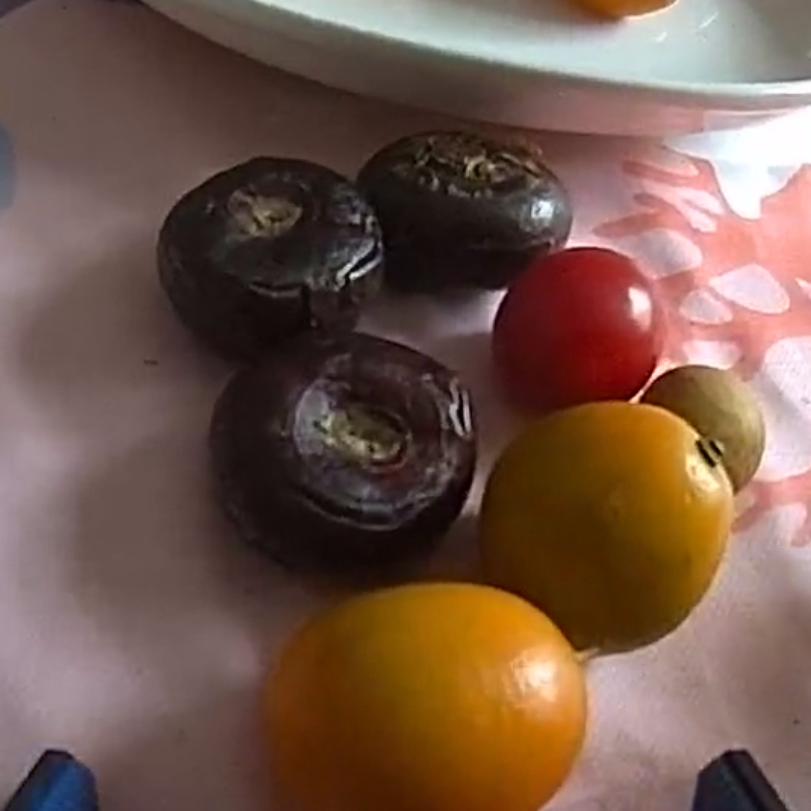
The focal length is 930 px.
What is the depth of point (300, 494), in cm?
13.0
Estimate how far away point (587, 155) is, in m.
0.203
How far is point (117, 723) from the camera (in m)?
0.127
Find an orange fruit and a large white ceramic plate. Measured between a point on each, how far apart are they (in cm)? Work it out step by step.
Orange fruit: at (421, 710), depth ≈ 10.5 cm
Large white ceramic plate: at (773, 34), depth ≈ 24.3 cm
Difference in the image plane ≈ 20.5 cm
Depth difference = 24.3 − 10.5 = 13.8 cm
Distance = √(difference in the image plane² + depth difference²) = √(20.5² + 13.8²) = 24.7 cm
